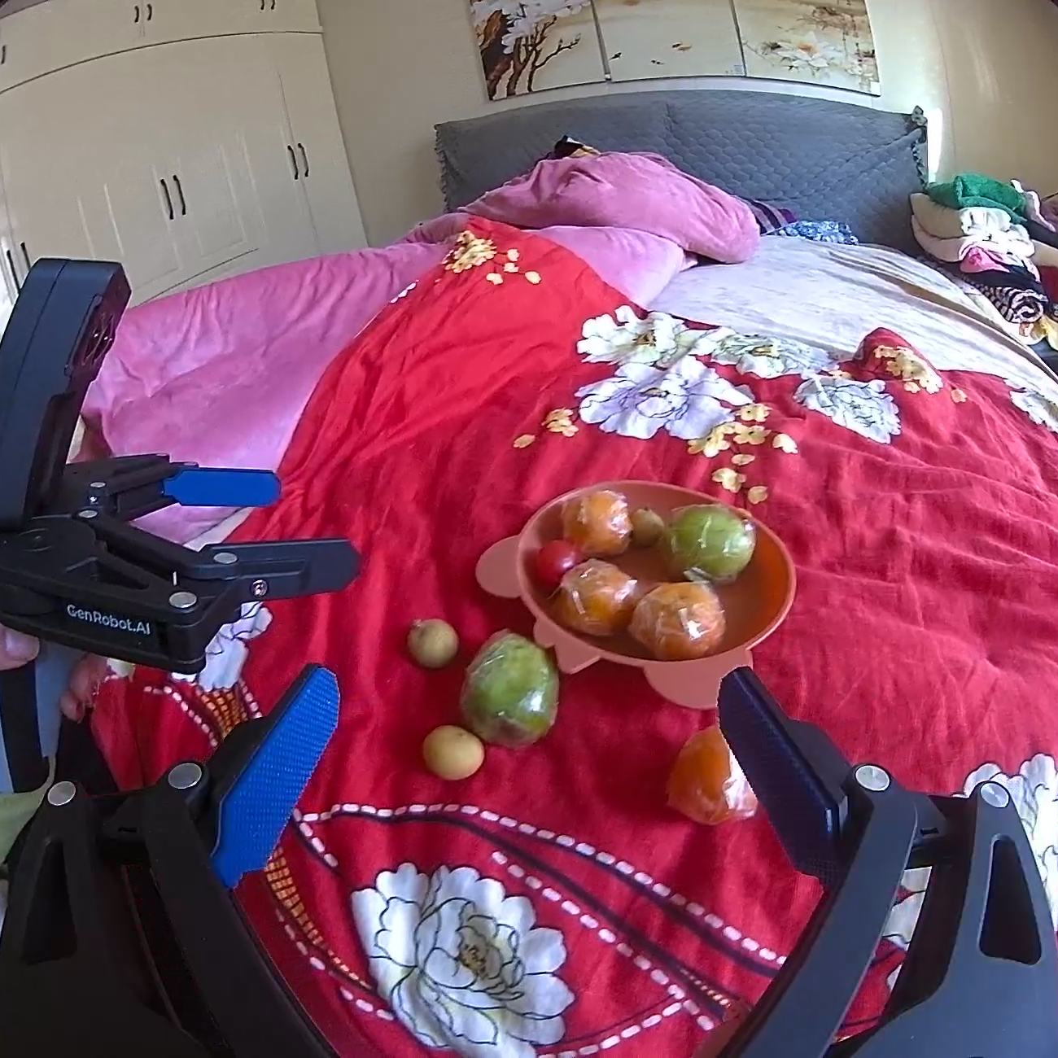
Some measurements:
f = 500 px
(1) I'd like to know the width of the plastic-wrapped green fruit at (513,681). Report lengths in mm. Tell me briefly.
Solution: The true width of the plastic-wrapped green fruit at (513,681) is 42 mm.
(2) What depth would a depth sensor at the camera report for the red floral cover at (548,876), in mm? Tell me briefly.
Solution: The red floral cover at (548,876) sits 165 mm from the camera.
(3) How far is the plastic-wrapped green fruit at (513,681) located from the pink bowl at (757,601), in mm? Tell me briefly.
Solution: From the plastic-wrapped green fruit at (513,681) to the pink bowl at (757,601) it is 130 mm.
